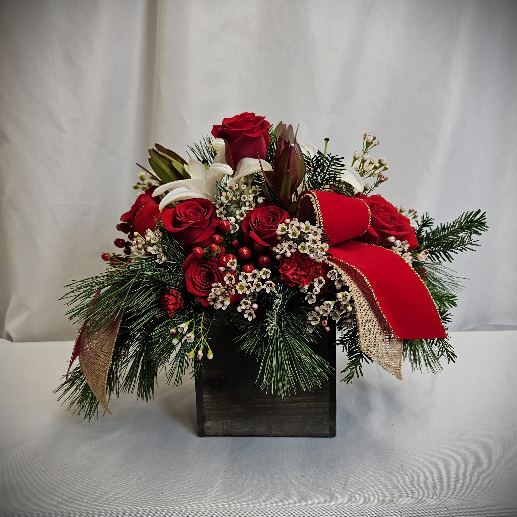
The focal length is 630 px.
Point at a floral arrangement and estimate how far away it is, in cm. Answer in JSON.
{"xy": [264, 268], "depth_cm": 58.6}
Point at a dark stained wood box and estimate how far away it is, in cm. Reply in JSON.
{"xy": [252, 402], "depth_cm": 64.1}
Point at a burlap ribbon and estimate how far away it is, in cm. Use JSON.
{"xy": [373, 281], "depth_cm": 57.1}
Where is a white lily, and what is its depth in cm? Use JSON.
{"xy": [207, 177], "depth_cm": 61.8}
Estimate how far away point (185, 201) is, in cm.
60.7
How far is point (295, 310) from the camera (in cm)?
59.0
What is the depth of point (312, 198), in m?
0.589
